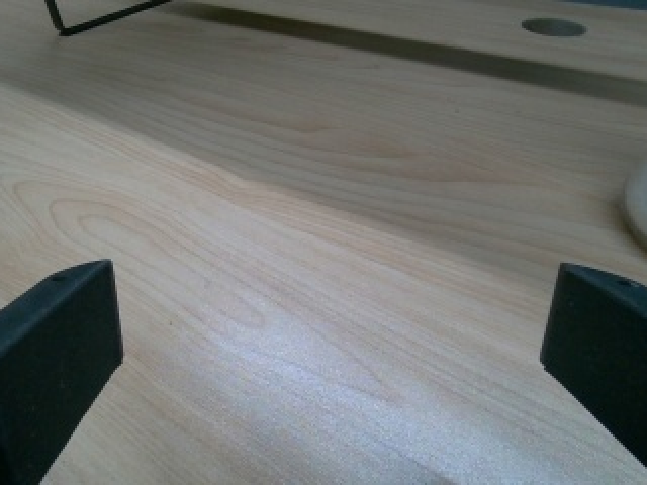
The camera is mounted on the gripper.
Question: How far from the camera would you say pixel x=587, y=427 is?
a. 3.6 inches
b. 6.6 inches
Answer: b

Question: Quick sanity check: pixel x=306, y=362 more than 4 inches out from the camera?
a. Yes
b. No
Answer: a

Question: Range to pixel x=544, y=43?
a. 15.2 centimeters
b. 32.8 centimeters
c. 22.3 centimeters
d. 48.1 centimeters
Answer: d

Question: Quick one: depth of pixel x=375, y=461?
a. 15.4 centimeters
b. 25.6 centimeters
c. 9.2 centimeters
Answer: a

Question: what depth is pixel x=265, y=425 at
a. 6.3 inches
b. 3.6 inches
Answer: a

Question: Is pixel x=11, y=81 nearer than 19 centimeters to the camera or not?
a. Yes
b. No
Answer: b

